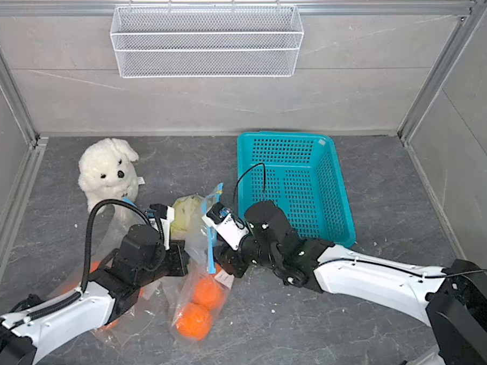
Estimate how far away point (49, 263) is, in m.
0.966
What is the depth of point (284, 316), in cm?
87.3
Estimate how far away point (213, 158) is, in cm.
117.3
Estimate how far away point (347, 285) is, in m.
0.577
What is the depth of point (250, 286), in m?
0.918
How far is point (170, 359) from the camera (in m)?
0.820
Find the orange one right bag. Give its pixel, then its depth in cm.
(206, 294), 83.9 cm
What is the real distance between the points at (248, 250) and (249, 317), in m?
0.222
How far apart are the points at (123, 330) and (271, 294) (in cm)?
34.1
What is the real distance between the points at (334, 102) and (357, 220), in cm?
36.5
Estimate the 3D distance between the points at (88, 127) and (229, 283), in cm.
70.4
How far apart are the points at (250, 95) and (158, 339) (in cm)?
69.9
